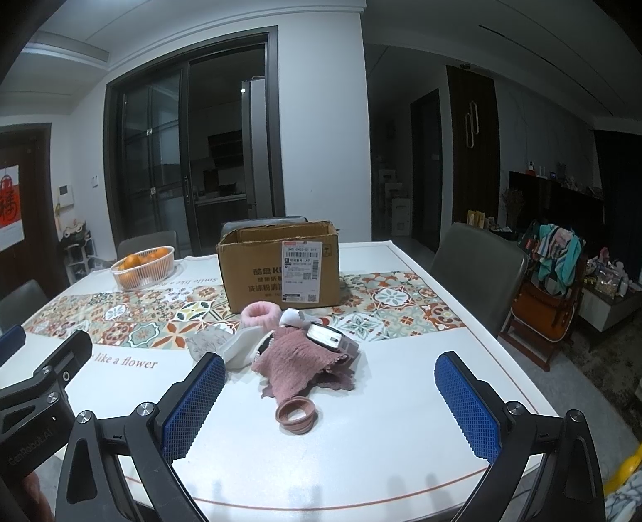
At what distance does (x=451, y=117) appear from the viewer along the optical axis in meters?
2.15

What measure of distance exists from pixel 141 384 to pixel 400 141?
4152 millimetres

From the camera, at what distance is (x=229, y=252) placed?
1.507 feet

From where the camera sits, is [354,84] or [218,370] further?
[354,84]

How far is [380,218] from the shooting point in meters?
3.79

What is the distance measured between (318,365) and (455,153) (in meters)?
2.71

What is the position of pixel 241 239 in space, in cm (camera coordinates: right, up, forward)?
(-19.1, 5.3, 59.5)

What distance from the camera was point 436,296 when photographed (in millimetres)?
523

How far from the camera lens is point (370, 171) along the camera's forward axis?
1.62 m

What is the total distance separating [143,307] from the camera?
548 millimetres

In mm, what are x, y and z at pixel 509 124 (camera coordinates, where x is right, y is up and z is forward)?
(2197, 1680, 2099)

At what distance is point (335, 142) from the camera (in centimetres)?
155.4

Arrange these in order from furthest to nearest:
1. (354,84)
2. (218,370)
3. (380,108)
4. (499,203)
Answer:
(380,108)
(499,203)
(354,84)
(218,370)

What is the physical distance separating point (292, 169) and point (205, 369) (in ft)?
5.42

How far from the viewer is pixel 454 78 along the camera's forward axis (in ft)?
6.43

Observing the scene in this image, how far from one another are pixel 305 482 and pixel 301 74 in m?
1.90

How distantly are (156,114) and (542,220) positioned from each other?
4.18m

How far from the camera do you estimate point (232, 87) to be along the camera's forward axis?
265.5 centimetres

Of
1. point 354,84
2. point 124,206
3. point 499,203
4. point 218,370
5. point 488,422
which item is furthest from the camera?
point 499,203

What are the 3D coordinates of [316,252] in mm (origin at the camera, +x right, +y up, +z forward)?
(-8, 15, 471)

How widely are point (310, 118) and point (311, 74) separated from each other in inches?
13.31

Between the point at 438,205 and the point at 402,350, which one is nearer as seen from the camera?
the point at 402,350

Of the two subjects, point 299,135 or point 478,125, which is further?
point 478,125
